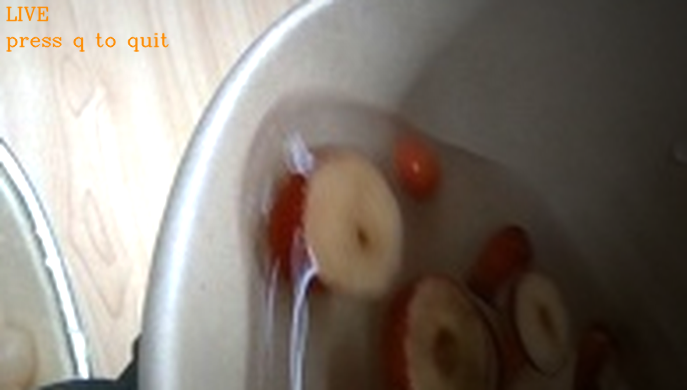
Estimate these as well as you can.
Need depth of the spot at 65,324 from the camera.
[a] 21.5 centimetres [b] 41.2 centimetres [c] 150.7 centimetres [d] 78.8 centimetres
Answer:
a
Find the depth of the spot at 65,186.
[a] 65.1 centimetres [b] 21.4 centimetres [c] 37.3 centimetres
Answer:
c
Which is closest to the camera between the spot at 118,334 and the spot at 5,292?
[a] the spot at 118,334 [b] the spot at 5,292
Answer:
b
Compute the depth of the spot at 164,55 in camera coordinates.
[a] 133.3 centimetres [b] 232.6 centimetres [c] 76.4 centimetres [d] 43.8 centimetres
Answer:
d
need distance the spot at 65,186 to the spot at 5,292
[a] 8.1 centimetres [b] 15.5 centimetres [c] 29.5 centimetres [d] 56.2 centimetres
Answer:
b
